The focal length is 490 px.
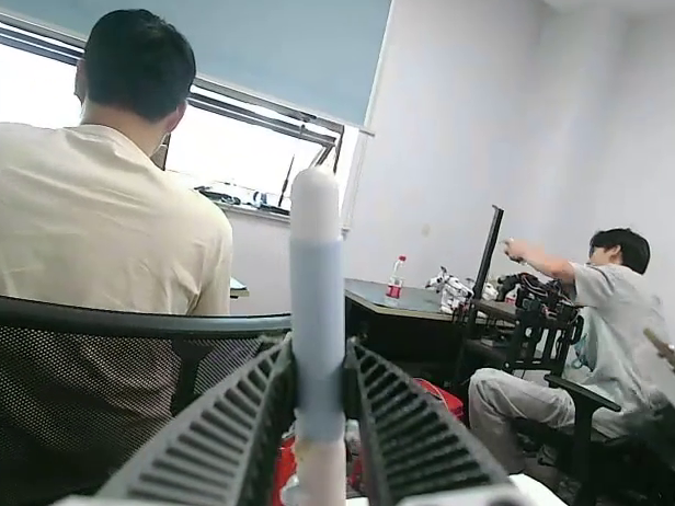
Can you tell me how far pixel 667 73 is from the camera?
2.86 meters

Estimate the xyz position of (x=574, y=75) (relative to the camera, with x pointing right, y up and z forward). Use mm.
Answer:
(1512, 1135, 3184)

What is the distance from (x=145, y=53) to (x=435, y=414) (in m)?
0.78

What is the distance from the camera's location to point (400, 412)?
10.1cm

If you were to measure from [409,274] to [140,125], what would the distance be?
2633mm

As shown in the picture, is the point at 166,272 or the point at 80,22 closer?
the point at 166,272

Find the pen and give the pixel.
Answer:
[318, 309]

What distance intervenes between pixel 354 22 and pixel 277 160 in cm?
89.0

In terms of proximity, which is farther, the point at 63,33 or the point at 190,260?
the point at 63,33

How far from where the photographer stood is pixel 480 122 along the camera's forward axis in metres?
3.30

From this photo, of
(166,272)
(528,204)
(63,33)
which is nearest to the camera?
(166,272)

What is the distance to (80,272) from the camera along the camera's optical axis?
27.11 inches

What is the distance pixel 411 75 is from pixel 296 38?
30.63 inches

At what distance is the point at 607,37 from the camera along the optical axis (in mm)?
3061

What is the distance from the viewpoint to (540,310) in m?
2.03

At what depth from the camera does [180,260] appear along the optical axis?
0.76 meters

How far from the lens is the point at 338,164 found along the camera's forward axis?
10.027 feet

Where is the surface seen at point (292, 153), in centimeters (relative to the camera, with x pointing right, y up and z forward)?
(-27.3, 59.6, 297.2)
